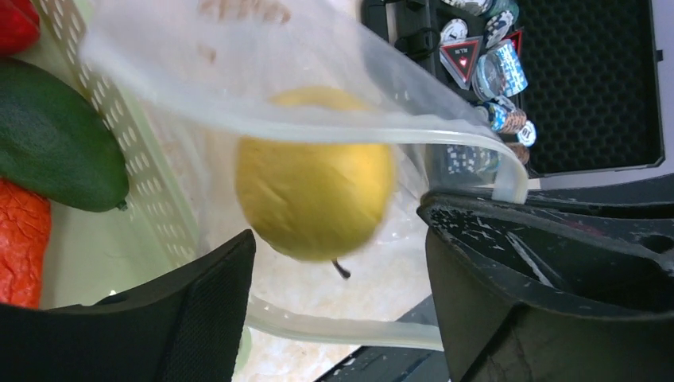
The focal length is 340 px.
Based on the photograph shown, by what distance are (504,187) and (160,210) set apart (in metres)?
0.19

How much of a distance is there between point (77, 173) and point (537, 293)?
0.22 m

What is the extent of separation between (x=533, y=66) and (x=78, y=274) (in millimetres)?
604

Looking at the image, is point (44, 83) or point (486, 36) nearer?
point (44, 83)

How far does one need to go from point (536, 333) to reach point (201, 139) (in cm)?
26.7

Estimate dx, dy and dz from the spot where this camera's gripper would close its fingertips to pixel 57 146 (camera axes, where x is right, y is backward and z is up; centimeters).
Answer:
(-14.7, -2.6, 4.3)

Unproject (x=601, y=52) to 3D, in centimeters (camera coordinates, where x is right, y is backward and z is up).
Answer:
(39.3, -51.6, 21.0)

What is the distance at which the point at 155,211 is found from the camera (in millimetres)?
222

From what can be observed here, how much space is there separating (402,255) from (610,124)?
39.9 centimetres

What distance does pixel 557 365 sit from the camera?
2.37 inches

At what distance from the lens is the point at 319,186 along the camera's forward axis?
13.1cm

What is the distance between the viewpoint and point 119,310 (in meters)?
0.06

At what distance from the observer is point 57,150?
17.6cm

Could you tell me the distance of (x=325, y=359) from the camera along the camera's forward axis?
1.116 feet

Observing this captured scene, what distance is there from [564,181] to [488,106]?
215mm

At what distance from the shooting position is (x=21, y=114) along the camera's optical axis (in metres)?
0.17

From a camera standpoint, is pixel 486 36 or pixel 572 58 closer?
pixel 486 36

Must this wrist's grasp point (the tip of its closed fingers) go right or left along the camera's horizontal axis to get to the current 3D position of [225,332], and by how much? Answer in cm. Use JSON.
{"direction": "left", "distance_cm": 3.7}

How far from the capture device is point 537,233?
0.13 metres

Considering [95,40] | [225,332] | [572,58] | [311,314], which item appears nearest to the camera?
[225,332]

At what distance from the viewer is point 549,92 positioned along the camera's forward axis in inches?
20.58

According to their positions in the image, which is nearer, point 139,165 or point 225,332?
point 225,332

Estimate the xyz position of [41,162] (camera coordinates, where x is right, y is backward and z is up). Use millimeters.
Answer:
(-154, -174, 15)

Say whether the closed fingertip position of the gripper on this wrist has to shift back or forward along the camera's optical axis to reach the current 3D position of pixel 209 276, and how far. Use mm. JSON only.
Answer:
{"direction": "back", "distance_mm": 54}

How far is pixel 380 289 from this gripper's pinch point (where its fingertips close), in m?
0.26

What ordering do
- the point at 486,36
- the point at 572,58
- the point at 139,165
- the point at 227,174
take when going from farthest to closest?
the point at 572,58 > the point at 486,36 > the point at 227,174 > the point at 139,165

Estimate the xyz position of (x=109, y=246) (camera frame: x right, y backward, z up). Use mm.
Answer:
(-158, -230, -37)
